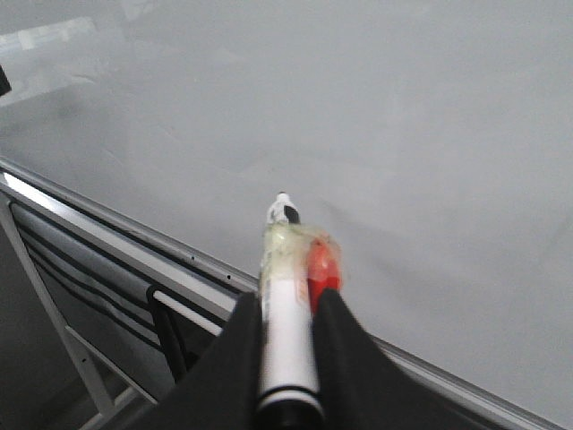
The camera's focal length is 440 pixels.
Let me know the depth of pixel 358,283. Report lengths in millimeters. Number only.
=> 283
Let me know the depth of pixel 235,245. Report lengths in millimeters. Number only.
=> 354
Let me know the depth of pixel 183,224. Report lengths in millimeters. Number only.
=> 393
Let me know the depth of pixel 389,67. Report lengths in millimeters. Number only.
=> 200
